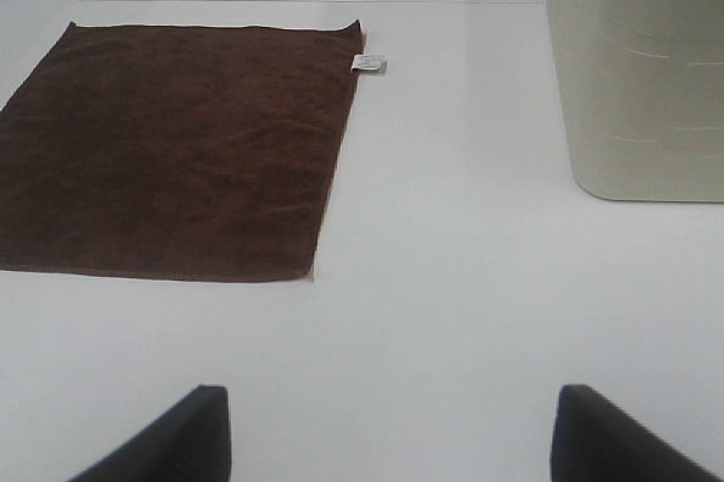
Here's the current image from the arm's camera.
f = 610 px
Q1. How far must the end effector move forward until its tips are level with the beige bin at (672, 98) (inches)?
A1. 11.5 in.

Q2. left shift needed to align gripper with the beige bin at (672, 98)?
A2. No.

